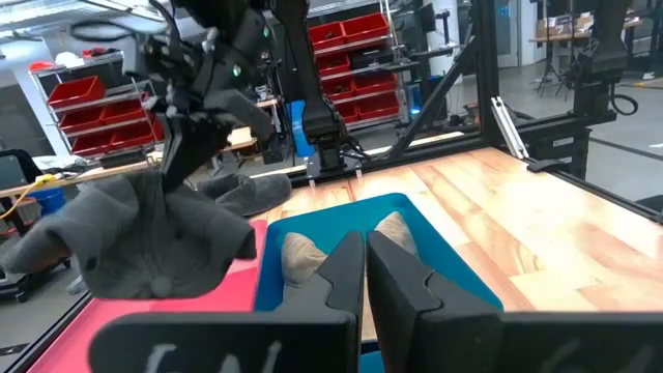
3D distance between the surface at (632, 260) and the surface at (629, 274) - 0.9 inches
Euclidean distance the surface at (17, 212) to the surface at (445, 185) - 118.8 inches
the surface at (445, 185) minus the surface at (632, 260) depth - 10.4 inches
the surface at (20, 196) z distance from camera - 80.9 inches
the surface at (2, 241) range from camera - 89.8 inches
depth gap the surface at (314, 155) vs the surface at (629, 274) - 20.3 inches
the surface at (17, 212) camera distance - 92.7 inches
